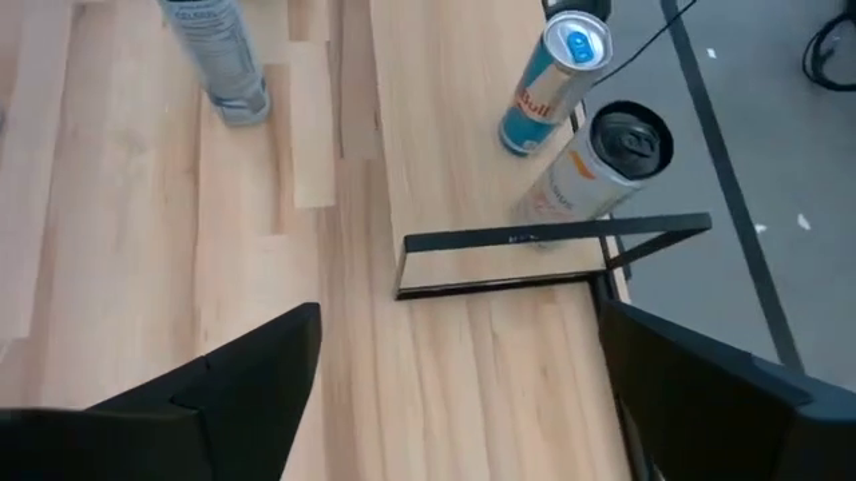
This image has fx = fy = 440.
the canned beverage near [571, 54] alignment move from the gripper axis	3.7 inches to the right / 2.9 inches up
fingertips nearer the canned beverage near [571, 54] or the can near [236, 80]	the canned beverage
